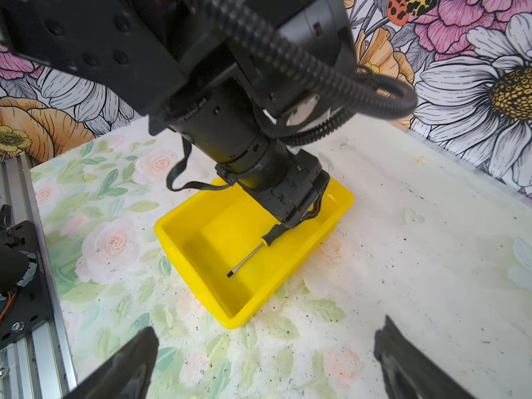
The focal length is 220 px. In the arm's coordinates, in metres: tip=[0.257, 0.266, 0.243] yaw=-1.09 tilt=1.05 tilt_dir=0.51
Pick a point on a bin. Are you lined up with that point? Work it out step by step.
Bin: pixel (196, 275)
Going straight down, the gripper lands at: (274, 357)
Gap right in the image ~ -0.092 m
Gap up in the image ~ 0.079 m
Image right, in the arm's axes = (cos(yaw), sin(yaw)) = (cos(-1.09), sin(-1.09)) = (0.462, -0.887)
Image up, in the arm's axes = (-sin(yaw), cos(yaw)) = (0.887, 0.462)
Move = gap right * image right + gap up * image up = -0.092 * (0.462, -0.887) + 0.079 * (0.887, 0.462) = (0.028, 0.118) m
New position = tip + move = (0.257, 0.266) + (0.028, 0.118) = (0.285, 0.384) m
Distance to move = sqrt(0.028**2 + 0.118**2) = 0.121 m
Lined up (within 0.02 m)? 0.121 >= 0.02, so no
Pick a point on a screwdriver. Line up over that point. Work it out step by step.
Screwdriver: pixel (274, 235)
Going straight down, the gripper lands at: (274, 357)
Gap right in the image ~ 0.004 m
Gap up in the image ~ 0.158 m
Image right, in the arm's axes = (cos(yaw), sin(yaw)) = (cos(-1.09), sin(-1.09)) = (0.462, -0.887)
Image up, in the arm's axes = (-sin(yaw), cos(yaw)) = (0.887, 0.462)
Move = gap right * image right + gap up * image up = 0.004 * (0.462, -0.887) + 0.158 * (0.887, 0.462) = (0.142, 0.069) m
New position = tip + move = (0.257, 0.266) + (0.142, 0.069) = (0.399, 0.335) m
Distance to move = sqrt(0.142**2 + 0.069**2) = 0.158 m
Lined up already (within 0.02 m)? 0.158 >= 0.02, so no
